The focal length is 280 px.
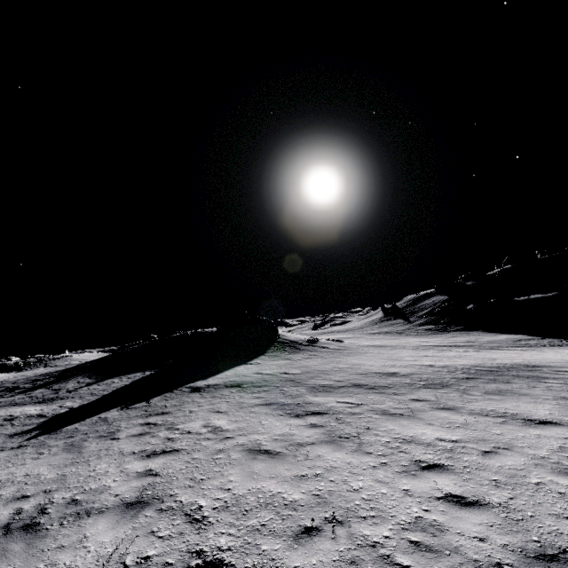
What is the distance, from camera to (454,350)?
24891 mm

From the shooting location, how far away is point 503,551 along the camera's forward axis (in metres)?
3.27

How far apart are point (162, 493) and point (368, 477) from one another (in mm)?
3709

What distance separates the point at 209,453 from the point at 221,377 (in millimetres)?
10067

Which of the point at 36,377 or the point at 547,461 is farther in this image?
the point at 36,377

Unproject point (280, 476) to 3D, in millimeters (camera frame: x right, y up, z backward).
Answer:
(-58, -3581, -5293)

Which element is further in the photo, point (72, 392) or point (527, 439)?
point (72, 392)

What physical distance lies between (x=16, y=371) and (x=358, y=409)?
5799 cm

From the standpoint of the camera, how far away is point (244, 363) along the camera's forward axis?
20469 mm

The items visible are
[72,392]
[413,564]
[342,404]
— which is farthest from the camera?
[72,392]

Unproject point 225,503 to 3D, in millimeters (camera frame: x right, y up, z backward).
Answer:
(-947, -3580, -4629)

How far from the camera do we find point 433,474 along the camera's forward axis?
4.97 m

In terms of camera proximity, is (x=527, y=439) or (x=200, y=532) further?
(x=527, y=439)

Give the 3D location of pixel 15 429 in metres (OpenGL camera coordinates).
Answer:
(-10.27, -5.59, -10.87)

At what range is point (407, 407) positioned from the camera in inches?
343

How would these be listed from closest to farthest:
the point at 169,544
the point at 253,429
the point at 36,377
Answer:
the point at 169,544 < the point at 253,429 < the point at 36,377

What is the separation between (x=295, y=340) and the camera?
3038 centimetres

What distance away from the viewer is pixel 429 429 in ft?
22.8

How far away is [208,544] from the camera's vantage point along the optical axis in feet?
12.4

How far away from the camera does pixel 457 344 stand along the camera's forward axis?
30469mm

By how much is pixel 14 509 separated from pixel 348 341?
118 ft

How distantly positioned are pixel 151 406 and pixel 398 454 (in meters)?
10.2

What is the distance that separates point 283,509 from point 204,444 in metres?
3.60
